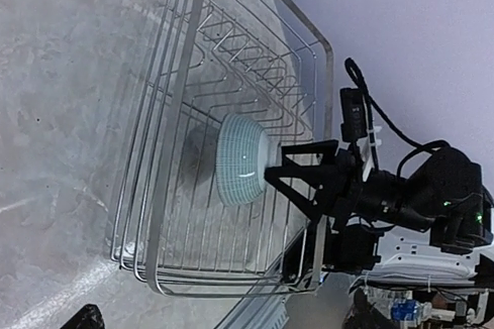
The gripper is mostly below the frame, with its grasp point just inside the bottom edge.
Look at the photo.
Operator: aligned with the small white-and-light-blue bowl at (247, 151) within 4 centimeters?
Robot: nope
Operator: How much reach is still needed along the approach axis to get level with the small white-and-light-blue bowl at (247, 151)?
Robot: The small white-and-light-blue bowl at (247, 151): 10.6 inches.
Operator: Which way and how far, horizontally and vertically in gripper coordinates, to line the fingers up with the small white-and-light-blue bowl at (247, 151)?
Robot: Move 1.1 inches to the right and 3.3 inches down.
